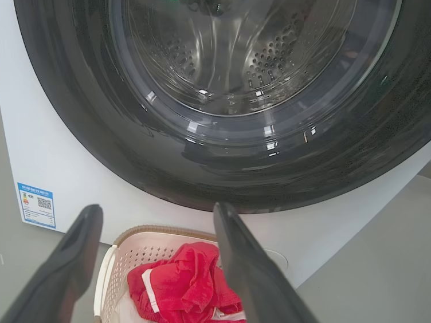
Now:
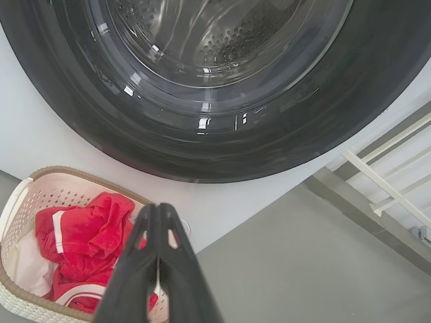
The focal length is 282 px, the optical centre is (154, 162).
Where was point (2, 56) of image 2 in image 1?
[66, 140]
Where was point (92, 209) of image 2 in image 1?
[177, 264]
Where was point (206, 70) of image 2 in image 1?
[258, 93]
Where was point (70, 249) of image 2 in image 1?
[165, 307]
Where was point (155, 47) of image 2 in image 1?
[202, 91]
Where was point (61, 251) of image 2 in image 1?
[157, 310]
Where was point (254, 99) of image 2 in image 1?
[320, 109]
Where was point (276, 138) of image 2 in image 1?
[361, 144]
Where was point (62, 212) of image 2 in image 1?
[149, 271]
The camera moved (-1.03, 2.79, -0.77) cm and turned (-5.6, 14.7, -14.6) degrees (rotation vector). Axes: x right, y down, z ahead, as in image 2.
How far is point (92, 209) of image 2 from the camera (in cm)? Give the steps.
In image 1: (177, 264)
Lens distortion: small
Corrected for the turn = (177, 264) rotated by (5.6, -14.7, 14.6) degrees = (82, 229)
Shift in y = 229 - 209 = 20 px
Pixels from centre = 229 - 162 = 67 px
Depth = (focal length · move down - pixels from centre · move ahead) / shift = (282 · 2.79 - 67 · (-0.77)) / 20 = (786.78 - (-51.59)) / 20 = 838.37 / 20 = 41.9 cm
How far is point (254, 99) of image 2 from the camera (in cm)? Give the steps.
In image 1: (320, 109)
Lens distortion: small
Corrected for the turn = (320, 109) rotated by (5.6, -14.7, 14.6) degrees = (246, 119)
Shift in y = 119 - 99 = 20 px
Pixels from centre = 119 - 162 = -43 px
Depth = (focal length · move down - pixels from centre · move ahead) / shift = (282 · 2.79 - (-43) · (-0.77)) / 20 = (786.78 - 33.11) / 20 = 753.67 / 20 = 37.7 cm
